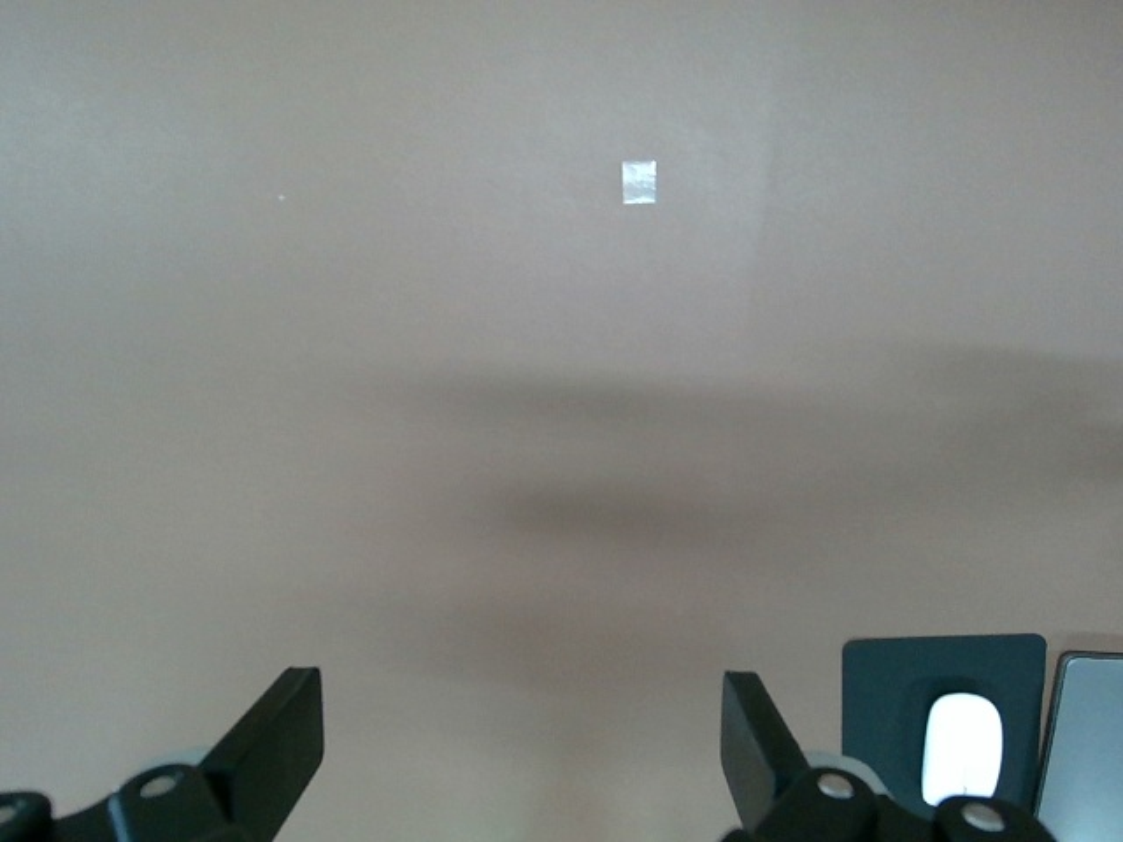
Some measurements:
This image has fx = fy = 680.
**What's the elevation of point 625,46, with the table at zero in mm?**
0 millimetres.

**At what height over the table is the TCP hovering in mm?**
392 millimetres.

